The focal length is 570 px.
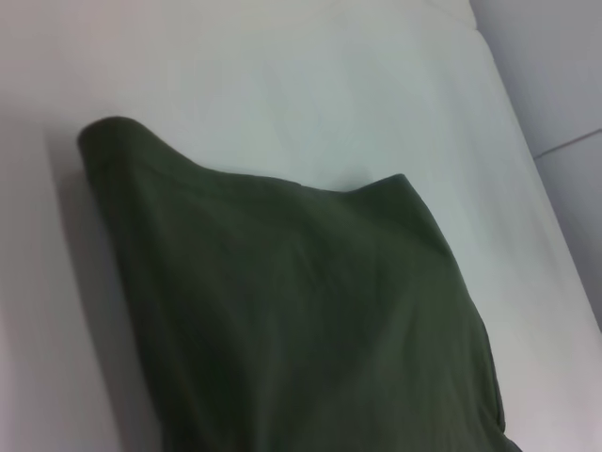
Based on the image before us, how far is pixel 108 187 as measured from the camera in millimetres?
226

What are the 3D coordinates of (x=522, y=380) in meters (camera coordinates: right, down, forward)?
(0.198, 0.132, 0.504)

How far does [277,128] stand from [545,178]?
22.83 inches

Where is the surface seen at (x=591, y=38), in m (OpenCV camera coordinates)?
(0.386, -0.250, 0.754)

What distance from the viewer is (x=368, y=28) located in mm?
518

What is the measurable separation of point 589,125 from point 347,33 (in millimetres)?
451

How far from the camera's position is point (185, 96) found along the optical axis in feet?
0.997

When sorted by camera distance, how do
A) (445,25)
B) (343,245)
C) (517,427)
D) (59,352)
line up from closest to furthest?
1. (59,352)
2. (343,245)
3. (517,427)
4. (445,25)

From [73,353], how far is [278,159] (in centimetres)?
17.8

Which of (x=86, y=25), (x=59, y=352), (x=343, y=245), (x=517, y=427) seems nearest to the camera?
(x=59, y=352)

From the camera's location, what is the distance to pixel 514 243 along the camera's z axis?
0.615m

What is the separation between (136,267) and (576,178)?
0.722 metres

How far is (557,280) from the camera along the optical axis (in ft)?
2.240

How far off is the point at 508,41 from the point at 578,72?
10.5 cm

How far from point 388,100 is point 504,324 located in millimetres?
226

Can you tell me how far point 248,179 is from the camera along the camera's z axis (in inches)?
11.79

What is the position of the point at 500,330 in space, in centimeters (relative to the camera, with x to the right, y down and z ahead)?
(18.1, 8.8, 50.9)

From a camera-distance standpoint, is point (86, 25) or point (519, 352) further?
point (519, 352)

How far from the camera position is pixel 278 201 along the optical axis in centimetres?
30.0

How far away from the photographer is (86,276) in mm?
225

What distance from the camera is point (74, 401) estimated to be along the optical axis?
20.4 centimetres

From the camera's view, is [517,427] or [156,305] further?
[517,427]
